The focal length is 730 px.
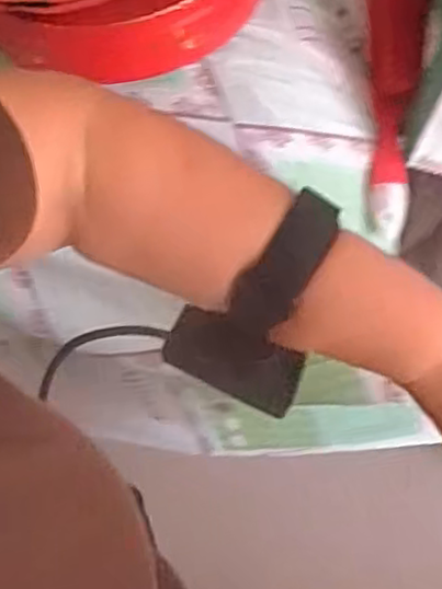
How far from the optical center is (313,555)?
1.413 metres

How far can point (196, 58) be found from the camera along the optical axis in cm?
62.8

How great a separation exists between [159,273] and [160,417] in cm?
64.1

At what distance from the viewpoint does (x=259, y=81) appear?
64.2 cm

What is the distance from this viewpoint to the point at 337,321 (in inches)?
12.94

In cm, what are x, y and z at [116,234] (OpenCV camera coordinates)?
(-4.6, -2.8, 33.0)

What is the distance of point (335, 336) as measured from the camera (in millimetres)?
334

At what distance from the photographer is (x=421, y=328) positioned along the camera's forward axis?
1.058 feet

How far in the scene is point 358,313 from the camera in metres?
0.325

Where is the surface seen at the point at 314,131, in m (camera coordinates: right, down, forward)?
(0.087, -0.152, 0.668)

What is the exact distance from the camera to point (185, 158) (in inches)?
12.24

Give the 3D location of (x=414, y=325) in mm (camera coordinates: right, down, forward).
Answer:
(83, 12, 322)

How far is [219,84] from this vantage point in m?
0.639
